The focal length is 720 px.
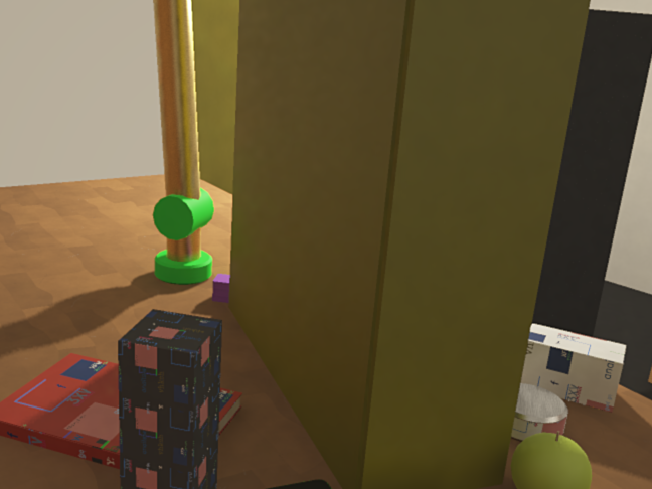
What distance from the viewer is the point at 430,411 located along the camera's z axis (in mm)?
690

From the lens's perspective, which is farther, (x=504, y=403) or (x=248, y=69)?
(x=248, y=69)

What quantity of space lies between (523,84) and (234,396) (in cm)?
47.4

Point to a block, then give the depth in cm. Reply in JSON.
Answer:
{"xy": [220, 288], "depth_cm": 114.3}

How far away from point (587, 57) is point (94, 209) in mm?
1310

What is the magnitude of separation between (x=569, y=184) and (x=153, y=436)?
169.1 centimetres

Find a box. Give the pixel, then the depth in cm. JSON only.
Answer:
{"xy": [574, 366], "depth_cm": 92.4}

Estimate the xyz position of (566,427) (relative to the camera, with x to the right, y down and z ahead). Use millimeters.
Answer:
(288, 219, 877)

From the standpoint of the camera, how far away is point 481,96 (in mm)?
601

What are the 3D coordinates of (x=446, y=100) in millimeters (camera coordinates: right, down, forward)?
(97, -117, 590)

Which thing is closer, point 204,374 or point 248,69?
point 204,374

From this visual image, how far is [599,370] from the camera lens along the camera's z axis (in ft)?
2.992

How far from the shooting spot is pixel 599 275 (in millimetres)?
2271

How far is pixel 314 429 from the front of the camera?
0.794 m

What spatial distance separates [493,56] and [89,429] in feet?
1.791

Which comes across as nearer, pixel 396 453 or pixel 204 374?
pixel 204 374

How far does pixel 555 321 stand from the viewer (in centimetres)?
220.5

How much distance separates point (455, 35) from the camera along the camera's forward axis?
57.5 cm

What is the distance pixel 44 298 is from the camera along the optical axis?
1108 millimetres
